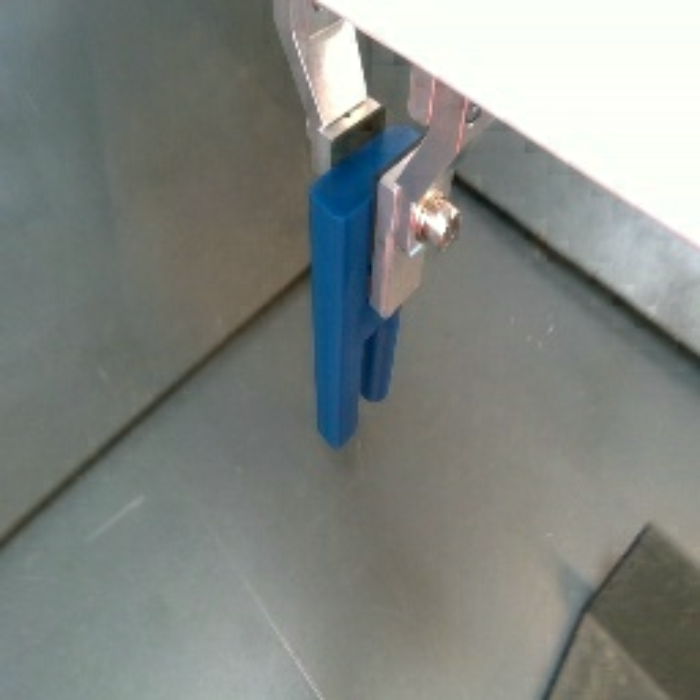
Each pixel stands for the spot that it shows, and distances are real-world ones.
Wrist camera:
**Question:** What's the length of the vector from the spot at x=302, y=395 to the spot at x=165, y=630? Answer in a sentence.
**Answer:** As the crow flies, the spot at x=302, y=395 to the spot at x=165, y=630 is 10.9 centimeters.

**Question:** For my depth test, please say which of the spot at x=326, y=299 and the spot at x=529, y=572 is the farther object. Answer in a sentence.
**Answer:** Comparing the spot at x=529, y=572 and the spot at x=326, y=299, the more distant object is the spot at x=529, y=572.

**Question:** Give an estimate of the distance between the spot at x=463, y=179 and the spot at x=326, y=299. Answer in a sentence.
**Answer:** The actual distance between the spot at x=463, y=179 and the spot at x=326, y=299 is close to 22.1 centimeters.

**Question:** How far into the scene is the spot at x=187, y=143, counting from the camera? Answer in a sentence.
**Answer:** Measured from the camera, the spot at x=187, y=143 is 23.4 centimeters away.

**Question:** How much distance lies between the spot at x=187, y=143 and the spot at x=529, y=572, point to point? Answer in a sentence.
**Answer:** Measured in 3D, the distance from the spot at x=187, y=143 to the spot at x=529, y=572 is 24.3 centimeters.

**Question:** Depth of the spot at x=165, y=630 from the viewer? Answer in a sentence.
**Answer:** The z-distance from the camera to the spot at x=165, y=630 is 19.0 centimeters.

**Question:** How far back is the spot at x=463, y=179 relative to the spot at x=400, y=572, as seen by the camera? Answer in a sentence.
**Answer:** Seen from the camera, the spot at x=463, y=179 lies further off than the spot at x=400, y=572 by about 12.0 centimeters.

